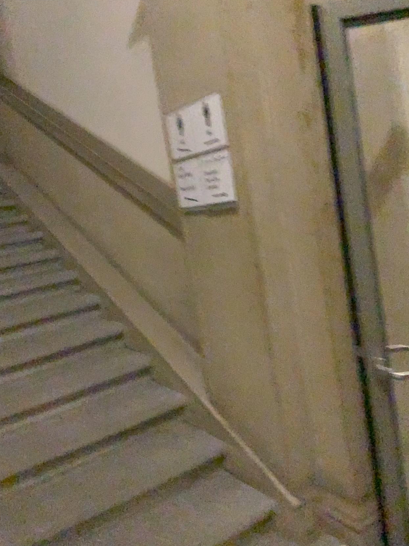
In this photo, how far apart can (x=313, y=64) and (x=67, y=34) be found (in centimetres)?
280

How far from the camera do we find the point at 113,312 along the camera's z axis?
323 cm

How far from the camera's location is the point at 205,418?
2.59 metres

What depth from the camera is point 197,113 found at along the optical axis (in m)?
2.09

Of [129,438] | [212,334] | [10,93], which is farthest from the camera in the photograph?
[10,93]

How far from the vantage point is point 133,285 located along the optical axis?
332cm

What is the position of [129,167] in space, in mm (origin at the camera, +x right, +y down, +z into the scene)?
(-438, -610, 3002)

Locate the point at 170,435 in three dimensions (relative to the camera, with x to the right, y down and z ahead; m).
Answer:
(-0.16, 0.78, 2.55)

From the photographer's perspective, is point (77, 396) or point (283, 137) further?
point (77, 396)

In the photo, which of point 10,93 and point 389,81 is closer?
point 389,81

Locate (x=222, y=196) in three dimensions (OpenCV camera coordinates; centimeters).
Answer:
(7, -31, 209)

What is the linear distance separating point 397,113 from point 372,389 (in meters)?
1.02

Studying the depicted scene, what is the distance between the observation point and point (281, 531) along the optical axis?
2216 millimetres

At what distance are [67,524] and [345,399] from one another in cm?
122

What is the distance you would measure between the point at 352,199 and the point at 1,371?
213cm

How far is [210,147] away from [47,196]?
2.59 metres

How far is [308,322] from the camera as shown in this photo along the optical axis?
82.1 inches

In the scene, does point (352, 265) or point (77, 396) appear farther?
point (77, 396)

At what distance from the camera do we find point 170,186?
2.47 metres

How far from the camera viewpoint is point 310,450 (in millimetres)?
2230

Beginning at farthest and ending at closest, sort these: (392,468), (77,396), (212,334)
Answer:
(77,396) > (212,334) > (392,468)

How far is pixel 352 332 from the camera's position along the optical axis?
161 cm

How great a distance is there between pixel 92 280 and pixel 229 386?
4.82 ft
